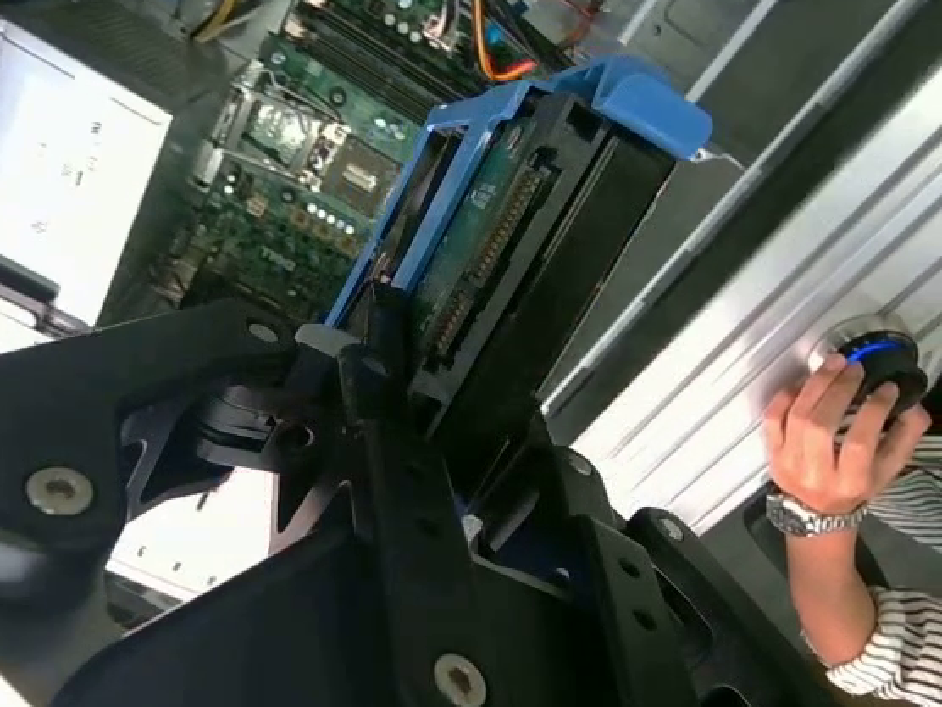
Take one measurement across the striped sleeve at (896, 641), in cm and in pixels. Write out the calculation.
True size ≈ 11.5 cm
Endpoints: (884, 697), (908, 590)
Size in pixels = √((908 - 884)² + (697 - 590)²) = 110 px
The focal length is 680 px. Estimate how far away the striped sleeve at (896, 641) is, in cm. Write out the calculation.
Distance = focal length × true size / size in pixels = 680 × 11.5 / 110 = 71.1 cm
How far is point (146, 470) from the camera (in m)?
0.095
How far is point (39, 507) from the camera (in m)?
0.064
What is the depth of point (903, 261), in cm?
48.3
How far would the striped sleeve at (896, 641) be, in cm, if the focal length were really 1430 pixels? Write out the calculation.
Distance = focal length × true size / size in pixels = 1430 × 11.5 / 110 = 149.5 cm
